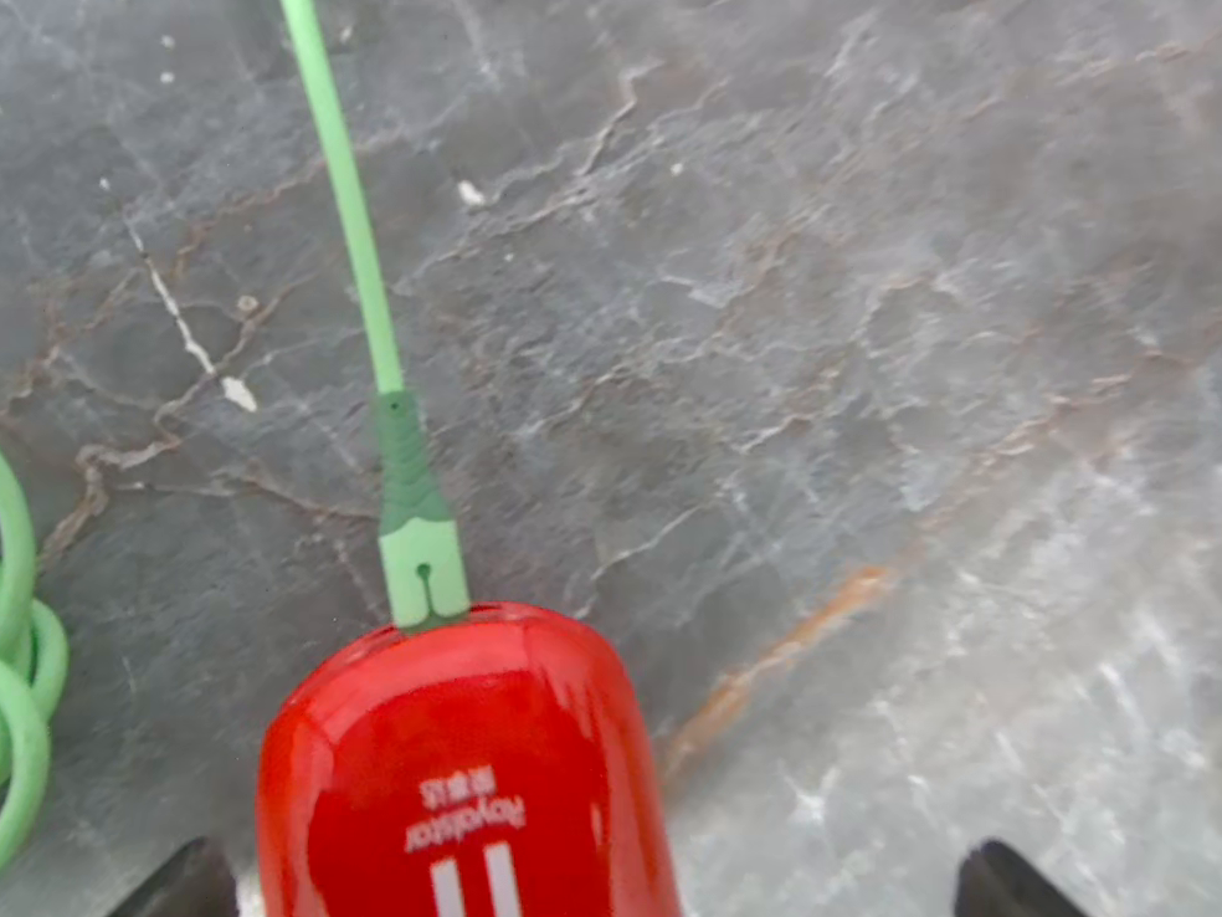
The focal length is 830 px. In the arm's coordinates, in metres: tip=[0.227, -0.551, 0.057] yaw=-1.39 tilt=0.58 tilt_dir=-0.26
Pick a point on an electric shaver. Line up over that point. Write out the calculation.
Electric shaver: pixel (466, 867)
Where the gripper would land: (568, 814)
Offset right in the picture ~ -0.014 m
Offset up in the picture ~ -0.005 m
Picture right, in the arm's axes = (cos(yaw), sin(yaw)) = (cos(-1.39), sin(-1.39)) = (0.180, -0.984)
Picture up, in the arm's axes = (-sin(yaw), cos(yaw)) = (0.984, 0.180)
Move = offset right * picture right + offset up * picture up = -0.014 * (0.180, -0.984) + (-0.005) * (0.984, 0.180) = (-0.007, 0.013) m
Goal = tip + move = (0.227, -0.551) + (-0.007, 0.013) = (0.220, -0.538) m
Distance to move = sqrt((-0.007)**2 + 0.013**2) = 0.015 m
Lined up already (within 0.02 m)? 0.015 < 0.02, so yes
